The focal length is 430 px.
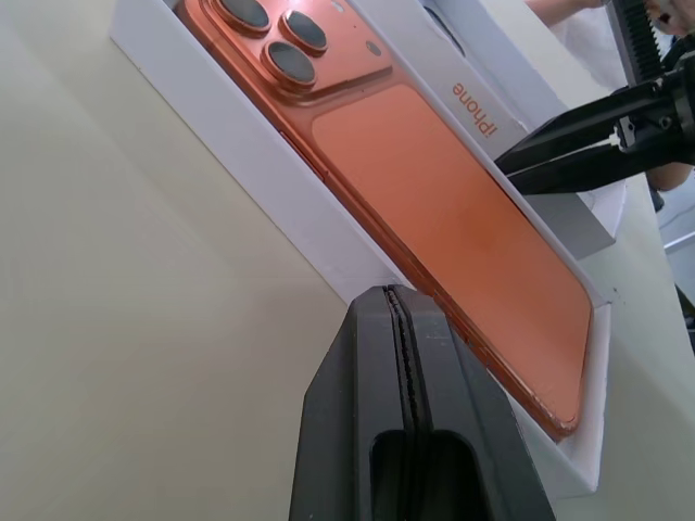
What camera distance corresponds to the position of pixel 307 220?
0.111 m

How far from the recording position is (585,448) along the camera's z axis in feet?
0.350

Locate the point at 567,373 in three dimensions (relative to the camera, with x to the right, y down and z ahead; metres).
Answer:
(0.060, 0.031, 0.119)

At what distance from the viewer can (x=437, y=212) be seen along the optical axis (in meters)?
0.121

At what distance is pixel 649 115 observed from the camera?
0.155 metres

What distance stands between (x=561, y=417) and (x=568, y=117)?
118mm

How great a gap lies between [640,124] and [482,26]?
0.163 meters

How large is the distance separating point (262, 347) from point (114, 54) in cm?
9.5

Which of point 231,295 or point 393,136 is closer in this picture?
point 231,295

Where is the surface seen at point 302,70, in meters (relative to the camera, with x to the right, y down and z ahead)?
(-0.012, -0.051, 0.112)

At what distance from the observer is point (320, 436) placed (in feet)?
0.193

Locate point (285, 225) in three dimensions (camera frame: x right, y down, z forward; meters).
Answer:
(-0.017, -0.010, 0.117)

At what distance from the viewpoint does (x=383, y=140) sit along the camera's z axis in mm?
124

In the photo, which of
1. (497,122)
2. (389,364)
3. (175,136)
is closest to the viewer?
(389,364)

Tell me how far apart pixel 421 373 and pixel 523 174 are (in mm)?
137

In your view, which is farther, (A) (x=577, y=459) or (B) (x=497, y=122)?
(B) (x=497, y=122)

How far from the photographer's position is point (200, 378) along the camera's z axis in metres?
0.090

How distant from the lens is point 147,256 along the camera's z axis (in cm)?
9.7

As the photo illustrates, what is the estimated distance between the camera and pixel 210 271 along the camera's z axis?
0.104 metres

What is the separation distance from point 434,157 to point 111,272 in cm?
9.8

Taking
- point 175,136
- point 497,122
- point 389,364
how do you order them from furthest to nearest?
point 497,122
point 175,136
point 389,364

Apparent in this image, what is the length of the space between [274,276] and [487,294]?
2.25 inches

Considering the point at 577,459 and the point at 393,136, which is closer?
the point at 577,459
